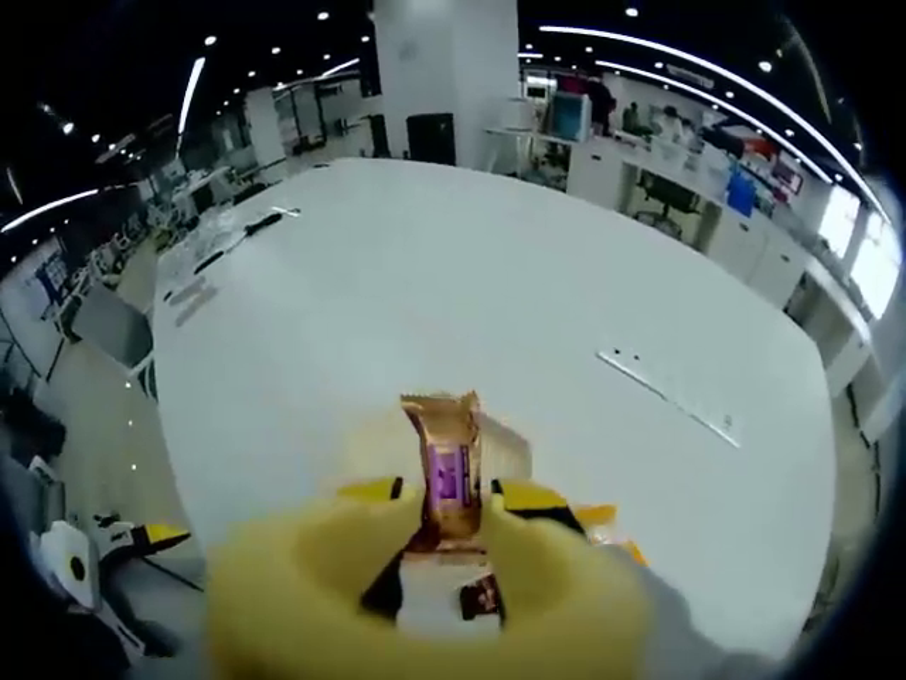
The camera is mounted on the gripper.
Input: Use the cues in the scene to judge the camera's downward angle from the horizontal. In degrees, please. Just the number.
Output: 48
